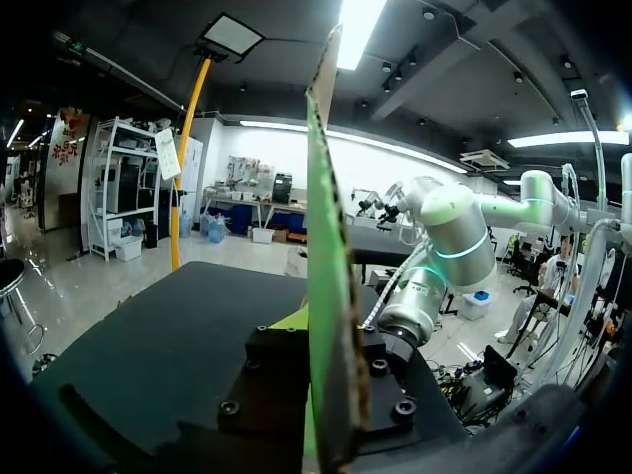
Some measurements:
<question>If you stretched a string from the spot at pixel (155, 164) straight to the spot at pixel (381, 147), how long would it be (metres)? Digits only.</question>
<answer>4.93</answer>
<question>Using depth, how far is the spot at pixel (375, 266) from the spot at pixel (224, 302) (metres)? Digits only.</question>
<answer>2.17</answer>
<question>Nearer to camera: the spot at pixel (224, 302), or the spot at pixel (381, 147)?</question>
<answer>spot at pixel (224, 302)</answer>
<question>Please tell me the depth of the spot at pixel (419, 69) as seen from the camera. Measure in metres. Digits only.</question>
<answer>1.84</answer>
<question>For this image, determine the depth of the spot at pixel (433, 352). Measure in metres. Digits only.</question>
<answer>1.36</answer>
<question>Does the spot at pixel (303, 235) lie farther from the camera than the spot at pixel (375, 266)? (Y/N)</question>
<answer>Y</answer>
